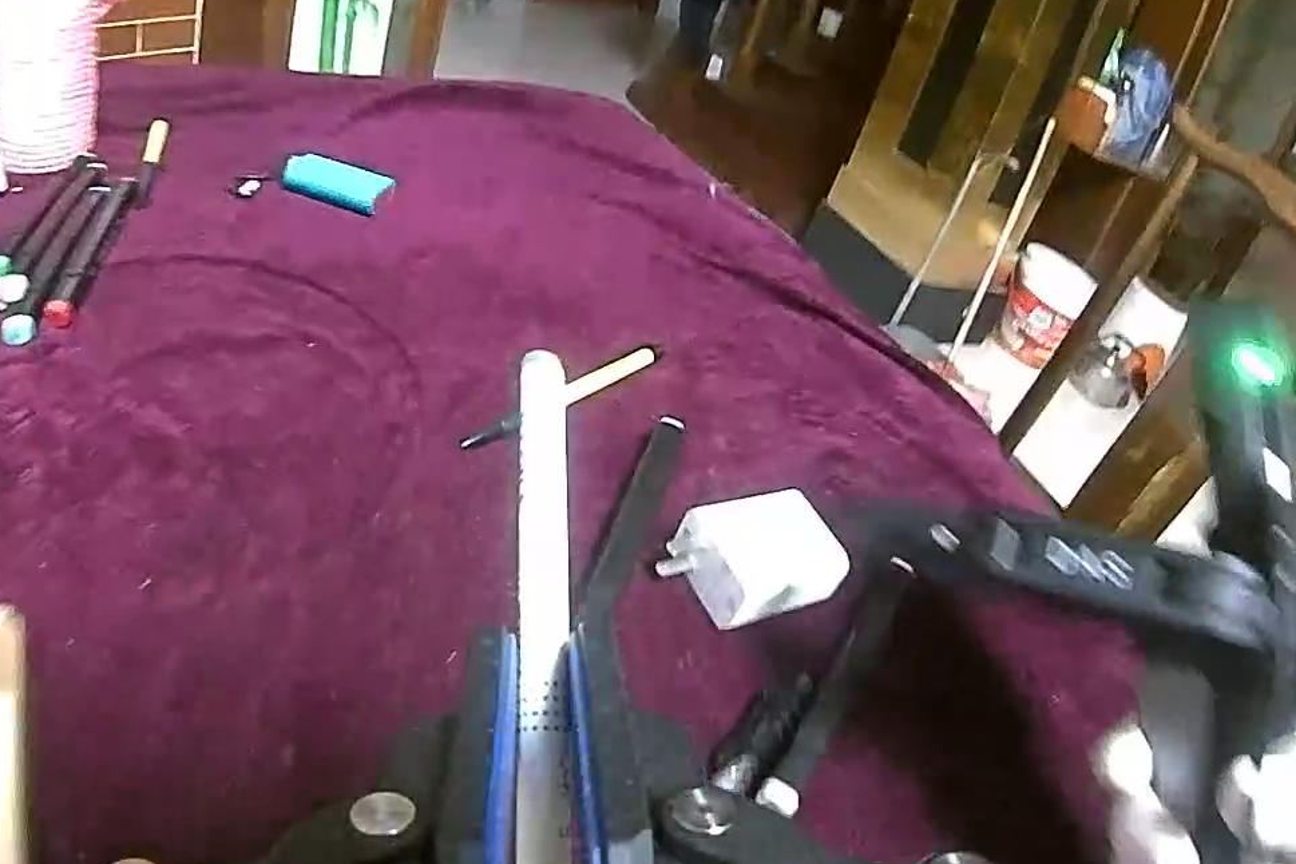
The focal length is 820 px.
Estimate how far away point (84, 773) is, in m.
0.207
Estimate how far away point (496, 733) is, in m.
0.096
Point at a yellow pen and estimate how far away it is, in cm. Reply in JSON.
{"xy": [609, 375], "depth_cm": 42.2}
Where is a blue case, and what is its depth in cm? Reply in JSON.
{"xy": [341, 181], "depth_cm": 49.7}
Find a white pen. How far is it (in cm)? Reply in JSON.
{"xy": [545, 499], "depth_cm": 14.3}
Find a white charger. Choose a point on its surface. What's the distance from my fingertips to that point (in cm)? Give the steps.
Where the fingertips would meet: at (539, 649), depth ≈ 13.1 cm
White charger: at (756, 559), depth ≈ 30.7 cm
Forward = object depth - fingertip depth = 30.7 - 13.1 = 17.6 cm
Right of the fingertips ≈ 8.3 cm
Down from the fingertips ≈ 1.3 cm
Straight-line distance = √(forward² + right² + down²) = √(17.6² + 8.3² + 1.3²) = 19.5 cm
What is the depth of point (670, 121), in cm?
301.5
